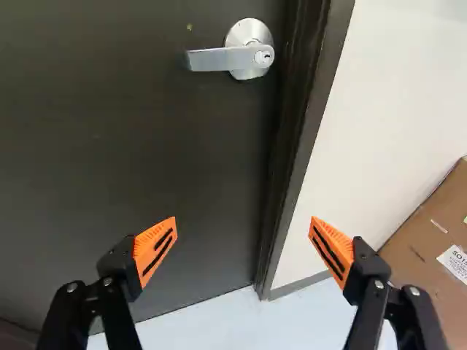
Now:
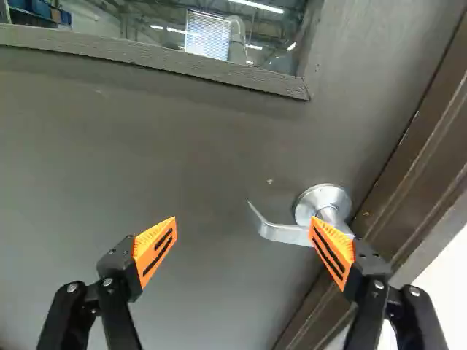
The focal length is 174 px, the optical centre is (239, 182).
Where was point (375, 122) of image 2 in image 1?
out of view
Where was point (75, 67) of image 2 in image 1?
out of view
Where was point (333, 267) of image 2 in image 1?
on the gripper
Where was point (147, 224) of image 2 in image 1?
[92, 117]
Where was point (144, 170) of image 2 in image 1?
[60, 46]
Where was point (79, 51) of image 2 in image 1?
out of view
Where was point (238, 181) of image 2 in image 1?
[159, 34]
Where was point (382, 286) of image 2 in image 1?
on the gripper
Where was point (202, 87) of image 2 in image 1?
out of view
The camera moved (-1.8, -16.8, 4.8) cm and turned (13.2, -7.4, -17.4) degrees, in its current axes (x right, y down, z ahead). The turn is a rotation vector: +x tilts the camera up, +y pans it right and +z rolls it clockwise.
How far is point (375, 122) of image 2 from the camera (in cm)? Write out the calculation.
In image 1: out of view, so can't triangulate
Depth ~ 21.5 cm
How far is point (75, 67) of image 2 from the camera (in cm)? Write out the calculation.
In image 1: out of view, so can't triangulate
Depth ~ 18.9 cm
